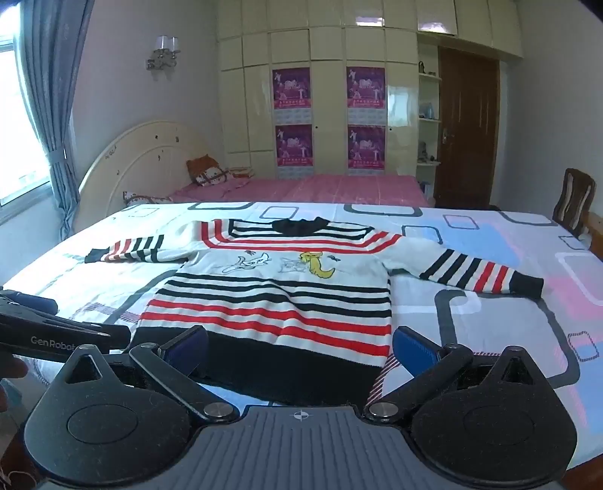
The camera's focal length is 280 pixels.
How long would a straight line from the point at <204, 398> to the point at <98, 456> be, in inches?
Approximately 1.2 in

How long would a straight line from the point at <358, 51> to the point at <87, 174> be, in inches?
Approximately 100.0 in

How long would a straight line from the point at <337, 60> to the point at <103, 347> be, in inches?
Approximately 116.2 in

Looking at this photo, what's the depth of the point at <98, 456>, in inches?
Approximately 1.3 in

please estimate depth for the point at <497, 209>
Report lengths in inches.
Approximately 114.7 in

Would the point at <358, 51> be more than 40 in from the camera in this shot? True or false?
True

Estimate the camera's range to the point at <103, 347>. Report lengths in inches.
Approximately 5.2 in

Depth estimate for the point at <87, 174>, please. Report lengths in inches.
Approximately 46.4 in

